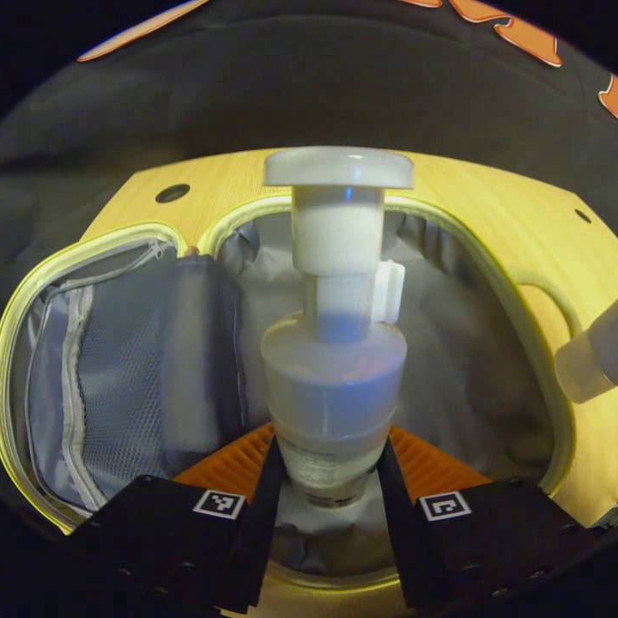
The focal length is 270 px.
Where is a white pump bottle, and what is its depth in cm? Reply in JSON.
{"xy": [335, 346], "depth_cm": 8.2}
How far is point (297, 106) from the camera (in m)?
0.30
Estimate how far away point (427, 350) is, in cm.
19.9
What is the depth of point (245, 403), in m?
0.17
